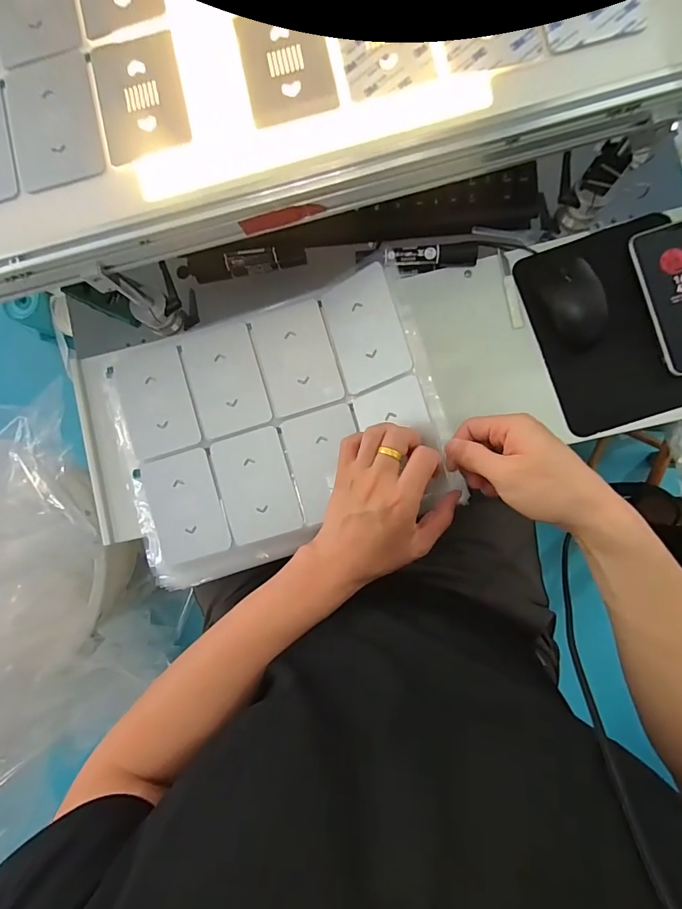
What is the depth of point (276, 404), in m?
0.431
